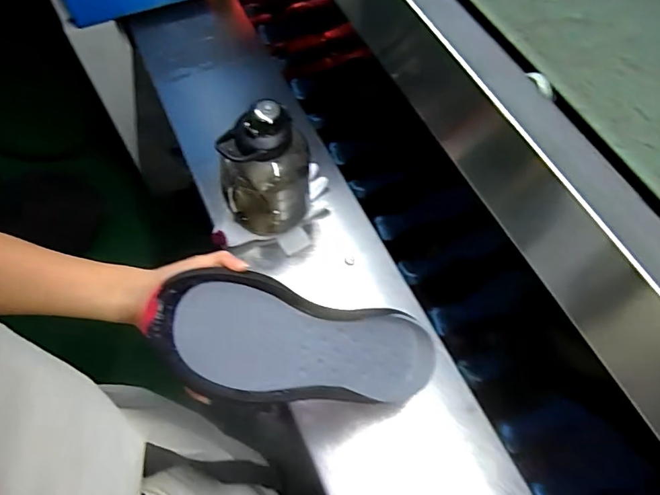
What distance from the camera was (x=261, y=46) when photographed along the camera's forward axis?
41.64 inches

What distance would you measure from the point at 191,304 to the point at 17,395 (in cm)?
19.9

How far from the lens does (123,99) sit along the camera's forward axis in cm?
114.7

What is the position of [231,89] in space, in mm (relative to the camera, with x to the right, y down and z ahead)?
(-188, -303, 936)

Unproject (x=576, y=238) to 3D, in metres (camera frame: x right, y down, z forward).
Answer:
(0.315, -0.011, 0.624)

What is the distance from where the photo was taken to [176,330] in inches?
17.50

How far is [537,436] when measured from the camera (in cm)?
72.6

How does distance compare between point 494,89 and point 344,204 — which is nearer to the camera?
point 494,89

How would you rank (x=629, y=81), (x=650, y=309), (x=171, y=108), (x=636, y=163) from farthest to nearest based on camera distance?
(x=171, y=108), (x=650, y=309), (x=629, y=81), (x=636, y=163)

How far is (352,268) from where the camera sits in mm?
766

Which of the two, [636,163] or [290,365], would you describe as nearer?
[636,163]

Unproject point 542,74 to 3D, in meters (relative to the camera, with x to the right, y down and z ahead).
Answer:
(0.175, -0.142, 0.404)

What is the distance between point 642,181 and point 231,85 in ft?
2.507

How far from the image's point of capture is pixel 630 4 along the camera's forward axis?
44.3 cm

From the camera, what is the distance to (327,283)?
756 millimetres

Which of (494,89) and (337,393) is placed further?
(337,393)

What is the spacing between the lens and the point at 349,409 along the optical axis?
0.662 m

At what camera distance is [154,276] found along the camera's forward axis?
0.464 metres

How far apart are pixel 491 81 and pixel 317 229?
17.37 inches

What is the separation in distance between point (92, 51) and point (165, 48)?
185 mm

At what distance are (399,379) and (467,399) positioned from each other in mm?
146

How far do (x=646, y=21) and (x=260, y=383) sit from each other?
488mm

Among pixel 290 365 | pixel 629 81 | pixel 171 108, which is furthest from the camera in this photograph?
pixel 171 108
